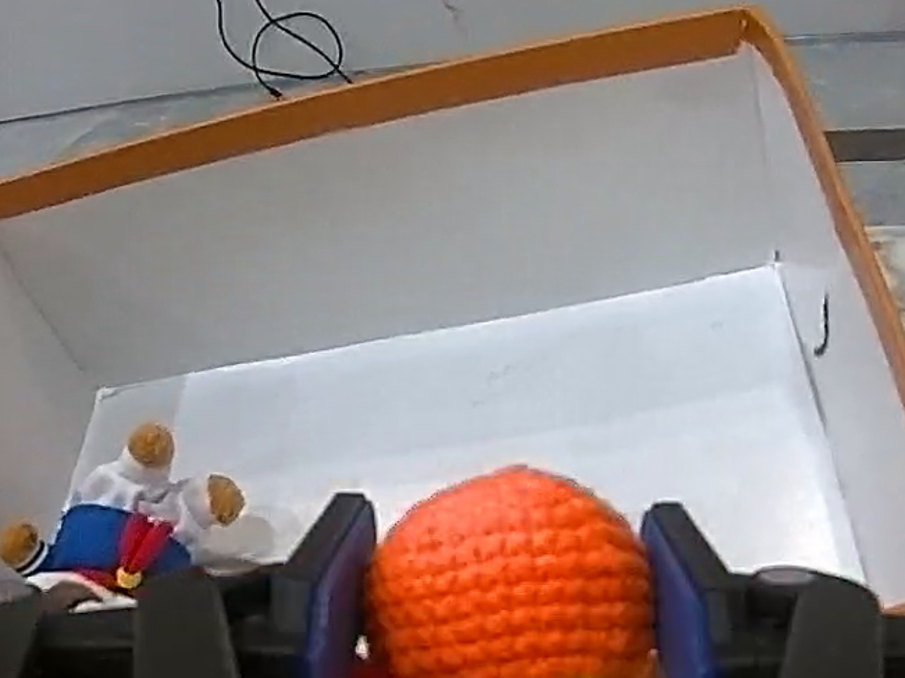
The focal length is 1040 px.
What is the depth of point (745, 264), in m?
0.377
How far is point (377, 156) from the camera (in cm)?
33.8
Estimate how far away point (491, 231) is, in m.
0.360
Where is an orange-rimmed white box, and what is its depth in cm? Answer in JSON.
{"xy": [601, 261], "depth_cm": 37.3}
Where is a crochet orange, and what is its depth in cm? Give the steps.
Position in the image: (509, 588)
Edges: (384, 658), (637, 542)
Size in pixels = sqrt((637 - 384)**2 + (658 - 542)**2) = 278 px
Real size ~ 3.2 cm
Distance from the camera = focal length * real size / size in pixels = 1040 * 3.2 / 278 = 12.0 cm
